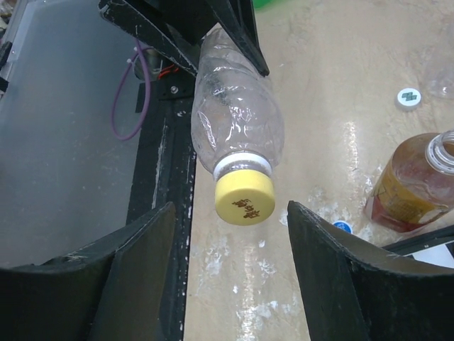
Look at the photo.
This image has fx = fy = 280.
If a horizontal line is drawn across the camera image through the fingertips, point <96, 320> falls below it.
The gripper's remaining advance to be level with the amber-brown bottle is 51 mm.
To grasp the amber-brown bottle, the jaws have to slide right.
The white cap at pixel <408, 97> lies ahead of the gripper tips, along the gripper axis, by 242 mm.
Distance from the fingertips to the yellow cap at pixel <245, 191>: 26 mm.
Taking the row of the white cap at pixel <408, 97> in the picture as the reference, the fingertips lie below it.
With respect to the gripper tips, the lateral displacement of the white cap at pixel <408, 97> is 243 mm right.
